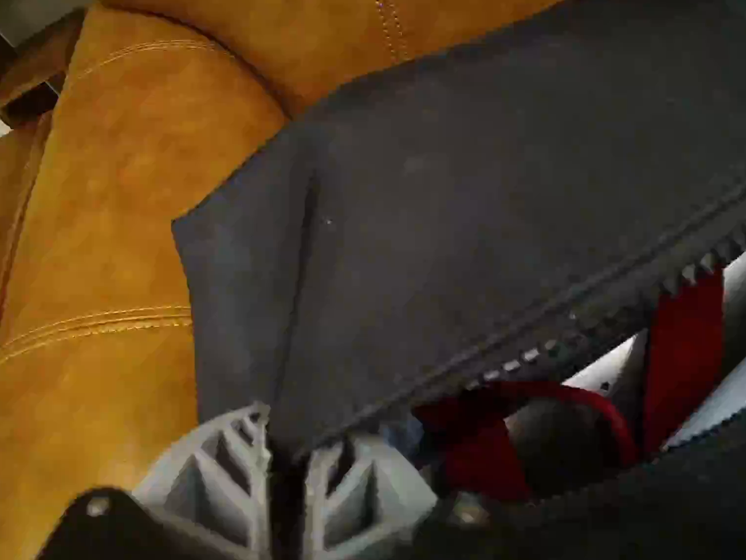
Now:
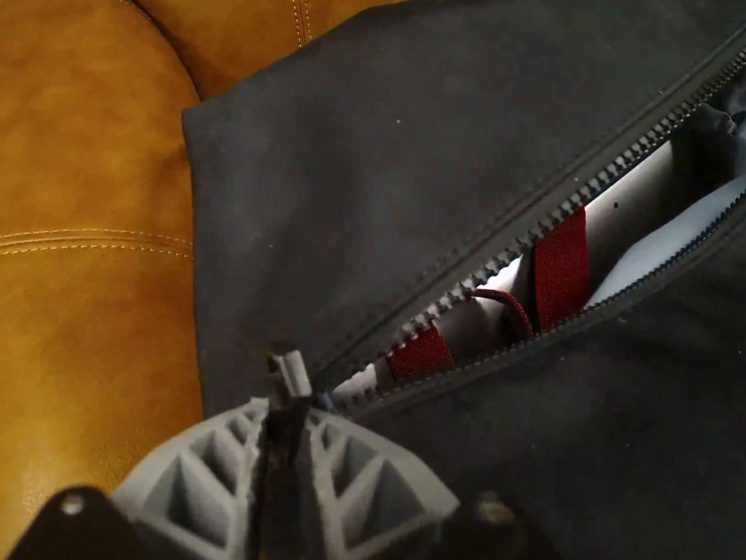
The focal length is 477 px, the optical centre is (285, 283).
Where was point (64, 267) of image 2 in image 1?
[139, 348]
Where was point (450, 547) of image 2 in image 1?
on the gripper
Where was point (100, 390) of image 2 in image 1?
hidden
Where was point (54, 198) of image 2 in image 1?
[136, 275]
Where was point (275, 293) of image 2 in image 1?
hidden
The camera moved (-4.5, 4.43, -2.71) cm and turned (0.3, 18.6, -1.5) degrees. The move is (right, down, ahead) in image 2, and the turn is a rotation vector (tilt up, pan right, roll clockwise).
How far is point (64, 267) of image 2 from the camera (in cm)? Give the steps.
In image 1: (139, 348)
Lens distortion: small
Corrected for the turn = (139, 348) rotated by (-0.3, -18.6, 1.5) degrees = (-59, 355)
Shift in x = -59 - 64 = -123 px
Pixels from centre = -59 - 285 = -344 px
Depth = (focal length × move right - pixels from centre × move ahead) / shift = (477 × (-4.5) - (-344) × (-2.71)) / (-123) = (-2146.5 - 932.24) / (-123) = -3078.74 / (-123) = 25.0 cm
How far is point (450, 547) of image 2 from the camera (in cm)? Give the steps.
In image 1: it moves with the camera, so can't triangulate
Estimated depth ≈ 6.4 cm
